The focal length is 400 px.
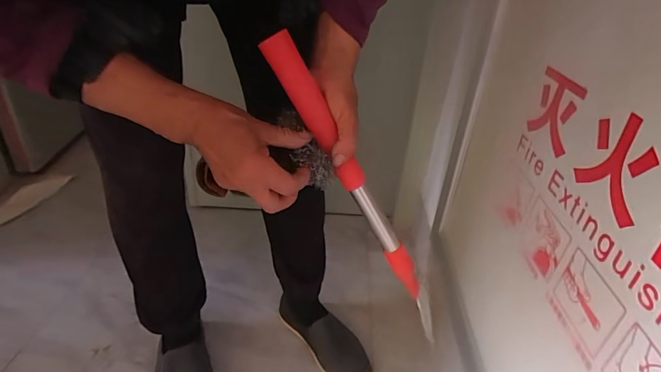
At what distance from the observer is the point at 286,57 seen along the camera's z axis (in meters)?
0.376

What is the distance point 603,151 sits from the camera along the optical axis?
0.321 meters

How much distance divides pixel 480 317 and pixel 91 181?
1162 millimetres

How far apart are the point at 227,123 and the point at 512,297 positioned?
405 mm

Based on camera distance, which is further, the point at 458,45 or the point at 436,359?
the point at 458,45

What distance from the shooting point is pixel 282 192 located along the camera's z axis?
366 mm

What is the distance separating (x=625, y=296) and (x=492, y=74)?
0.362 m

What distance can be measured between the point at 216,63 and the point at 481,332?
0.509 m

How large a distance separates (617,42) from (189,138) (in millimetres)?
360

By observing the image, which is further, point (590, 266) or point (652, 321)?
point (590, 266)

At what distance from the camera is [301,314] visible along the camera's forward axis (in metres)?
0.665

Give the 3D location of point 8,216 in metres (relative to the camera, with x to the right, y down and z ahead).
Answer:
(-0.824, 0.078, 1.021)

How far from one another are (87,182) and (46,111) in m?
0.242

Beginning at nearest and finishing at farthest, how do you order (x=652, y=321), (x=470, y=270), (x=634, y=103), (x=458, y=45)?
1. (x=652, y=321)
2. (x=634, y=103)
3. (x=470, y=270)
4. (x=458, y=45)

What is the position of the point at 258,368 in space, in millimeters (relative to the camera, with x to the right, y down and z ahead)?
(-118, 299, 653)

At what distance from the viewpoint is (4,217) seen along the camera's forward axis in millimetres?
1013

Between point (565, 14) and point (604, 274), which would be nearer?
point (604, 274)

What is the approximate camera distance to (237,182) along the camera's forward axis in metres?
0.358

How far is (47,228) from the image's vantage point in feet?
3.302

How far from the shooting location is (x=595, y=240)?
0.323 meters

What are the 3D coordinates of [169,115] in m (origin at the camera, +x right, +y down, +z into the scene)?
(-0.142, -0.062, 0.351)

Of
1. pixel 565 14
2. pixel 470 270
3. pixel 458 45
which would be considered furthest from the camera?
pixel 458 45

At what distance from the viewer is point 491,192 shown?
0.568 meters
